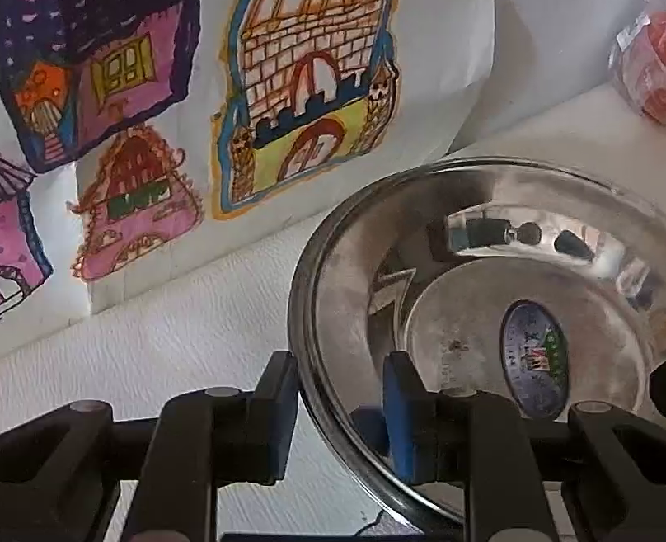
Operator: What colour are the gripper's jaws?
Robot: Black
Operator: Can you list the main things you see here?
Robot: Metal plate, colourful house drawings, black gripper jaws, white surface
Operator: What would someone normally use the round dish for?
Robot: It is normally used for holding or serving food.
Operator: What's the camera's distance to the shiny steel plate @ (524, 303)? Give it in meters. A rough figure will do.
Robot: 0.23 meters
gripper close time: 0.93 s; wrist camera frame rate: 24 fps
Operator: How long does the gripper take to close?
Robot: 0.93 s
